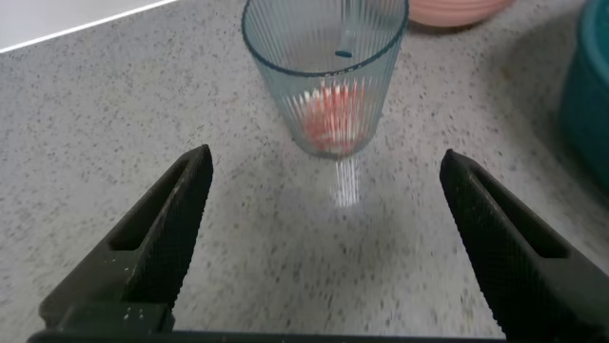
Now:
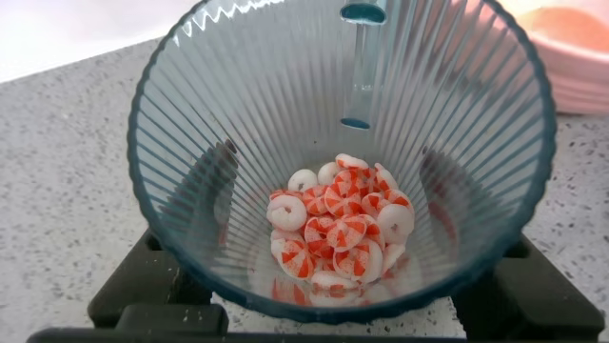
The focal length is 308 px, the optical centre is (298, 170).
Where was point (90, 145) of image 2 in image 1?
[119, 83]
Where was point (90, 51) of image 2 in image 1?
[106, 17]
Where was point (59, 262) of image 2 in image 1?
[109, 162]
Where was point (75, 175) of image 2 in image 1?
[110, 105]
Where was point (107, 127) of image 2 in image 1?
[131, 70]
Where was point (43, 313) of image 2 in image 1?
[103, 195]
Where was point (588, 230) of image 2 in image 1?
[460, 94]
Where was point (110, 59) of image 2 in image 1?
[124, 22]
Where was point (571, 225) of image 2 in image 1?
[452, 93]
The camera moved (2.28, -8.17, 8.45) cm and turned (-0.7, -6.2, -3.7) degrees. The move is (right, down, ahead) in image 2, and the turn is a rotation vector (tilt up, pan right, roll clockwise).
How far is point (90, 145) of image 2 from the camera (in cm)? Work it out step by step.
Same point in image 1: (119, 83)
Lens distortion: small
Corrected for the turn = (119, 83) rotated by (0.7, 6.2, 3.7) degrees = (166, 74)
Disparity in x = 166 - 90 = 76 px
Pixels from centre = 166 - 298 = -132 px
Depth = (focal length * move right - pixels from centre * move ahead) / disparity = (308 * 2.28 - (-132) * 8.45) / 76 = (702.24 - (-1115.4)) / 76 = 1817.64 / 76 = 23.9 cm
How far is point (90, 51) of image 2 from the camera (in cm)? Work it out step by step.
Same point in image 1: (106, 17)
Lens distortion: small
Corrected for the turn = (106, 17) rotated by (0.7, 6.2, 3.7) degrees = (158, 11)
Disparity in x = 158 - 90 = 68 px
Pixels from centre = 158 - 298 = -140 px
Depth = (focal length * move right - pixels from centre * move ahead) / disparity = (308 * 2.28 - (-140) * 8.45) / 68 = (702.24 - (-1183)) / 68 = 1885.24 / 68 = 27.7 cm
